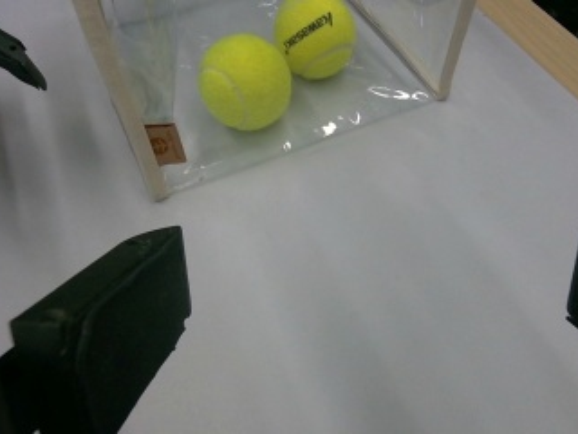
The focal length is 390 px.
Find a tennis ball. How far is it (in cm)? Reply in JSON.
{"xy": [244, 76], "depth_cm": 26.3}
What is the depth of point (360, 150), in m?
0.308
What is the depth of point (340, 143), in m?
0.310
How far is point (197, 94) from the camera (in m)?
0.325
